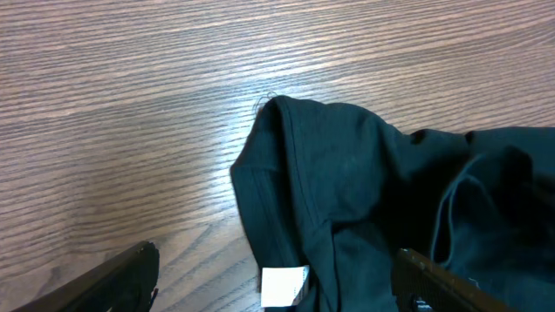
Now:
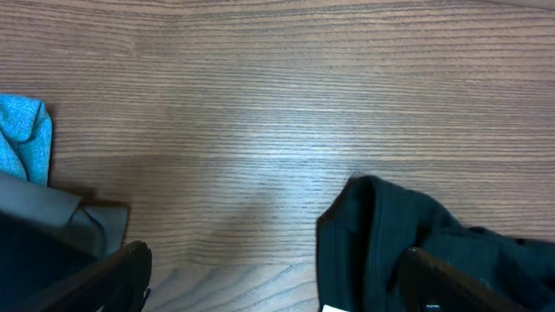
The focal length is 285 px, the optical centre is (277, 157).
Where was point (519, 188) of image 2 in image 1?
[459, 74]
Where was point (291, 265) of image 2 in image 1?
[210, 224]
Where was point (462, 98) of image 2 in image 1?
out of view
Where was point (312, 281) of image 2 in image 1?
[242, 237]
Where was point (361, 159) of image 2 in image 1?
[268, 78]
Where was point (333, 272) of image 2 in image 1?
[263, 219]
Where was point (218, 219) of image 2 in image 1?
[98, 191]
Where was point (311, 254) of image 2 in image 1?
[233, 206]
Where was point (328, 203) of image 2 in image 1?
[239, 139]
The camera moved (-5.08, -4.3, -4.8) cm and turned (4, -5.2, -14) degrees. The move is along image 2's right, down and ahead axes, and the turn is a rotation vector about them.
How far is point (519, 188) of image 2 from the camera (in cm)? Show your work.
In image 1: (459, 74)
Lens distortion: small
Corrected for the turn = (459, 74) rotated by (-4, 5.2, 14) degrees = (508, 142)
Parallax in y = 142 - 188 = -46 px
Pixels from centre = 142 - 157 = -15 px
Depth = (focal length × move down - pixels from centre × move ahead) / parallax = (285 × (-4.3) - (-15) × (-4.8)) / (-46) = (-1225.5 - 72) / (-46) = -1297.5 / (-46) = 28.2 cm
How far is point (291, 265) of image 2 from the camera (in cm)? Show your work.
In image 1: (210, 224)
Lens distortion: small
Corrected for the turn = (210, 224) rotated by (-4, 5.2, 14) degrees = (219, 228)
Parallax in x = 219 - 291 = -72 px
Pixels from centre = 219 - 277 = -58 px
Depth = (focal length × move right - pixels from centre × move ahead) / parallax = (285 × (-5.08) - (-58) × (-4.8)) / (-72) = (-1447.8 - 278.4) / (-72) = -1726.2 / (-72) = 24.0 cm
